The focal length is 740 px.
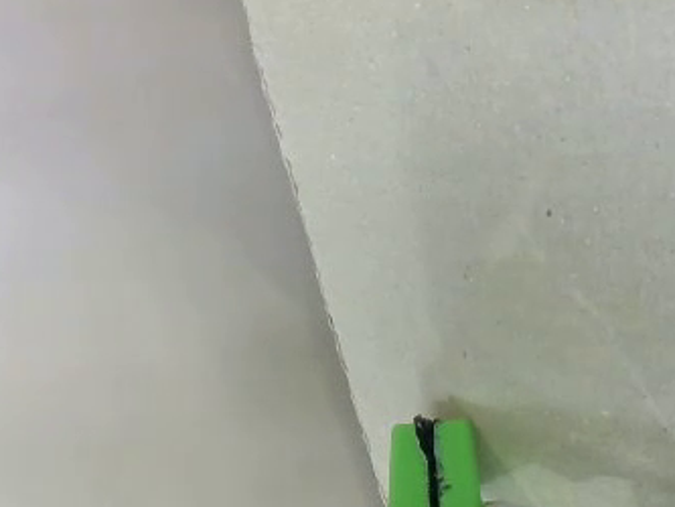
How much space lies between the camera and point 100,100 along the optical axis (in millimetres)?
189

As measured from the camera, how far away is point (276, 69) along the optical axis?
16.5 centimetres

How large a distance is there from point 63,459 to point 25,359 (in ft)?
0.124

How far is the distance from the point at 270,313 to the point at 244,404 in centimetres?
3.1

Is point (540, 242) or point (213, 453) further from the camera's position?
point (213, 453)

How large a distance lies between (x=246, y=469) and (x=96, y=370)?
0.056m

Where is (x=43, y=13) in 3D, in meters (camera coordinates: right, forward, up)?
(-0.081, 0.184, 0.066)

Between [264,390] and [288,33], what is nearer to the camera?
[288,33]

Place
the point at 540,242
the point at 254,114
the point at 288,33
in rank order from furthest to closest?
1. the point at 254,114
2. the point at 288,33
3. the point at 540,242

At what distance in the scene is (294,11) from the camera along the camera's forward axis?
154 mm

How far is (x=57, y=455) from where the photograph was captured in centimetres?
23.2

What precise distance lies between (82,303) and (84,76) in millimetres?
67

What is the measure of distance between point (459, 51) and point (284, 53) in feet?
0.162

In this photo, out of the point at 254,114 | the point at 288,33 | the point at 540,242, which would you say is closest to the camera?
the point at 540,242

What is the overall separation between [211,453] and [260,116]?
0.344ft

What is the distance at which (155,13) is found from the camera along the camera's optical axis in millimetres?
179

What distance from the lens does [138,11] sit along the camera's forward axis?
18.0 cm

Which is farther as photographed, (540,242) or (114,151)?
(114,151)

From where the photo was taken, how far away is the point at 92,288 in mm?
208

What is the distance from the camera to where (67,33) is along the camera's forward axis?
185 mm

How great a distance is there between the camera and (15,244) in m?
0.208

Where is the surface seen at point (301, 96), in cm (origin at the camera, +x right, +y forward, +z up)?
(-0.8, 16.2, 3.5)

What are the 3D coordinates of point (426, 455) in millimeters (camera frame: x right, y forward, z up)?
(17, 135, -38)
